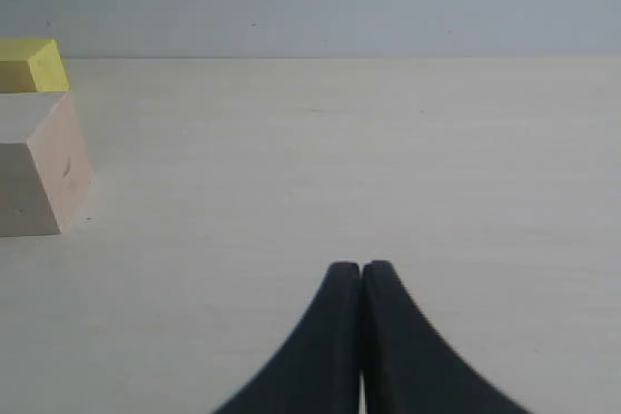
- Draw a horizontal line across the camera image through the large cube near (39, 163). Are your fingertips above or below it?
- Below
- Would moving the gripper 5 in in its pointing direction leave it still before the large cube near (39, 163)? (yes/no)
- Yes
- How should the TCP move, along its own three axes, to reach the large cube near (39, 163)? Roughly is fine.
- Left: 22 cm, down: 7 cm, forward: 26 cm
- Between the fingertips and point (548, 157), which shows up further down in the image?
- The fingertips
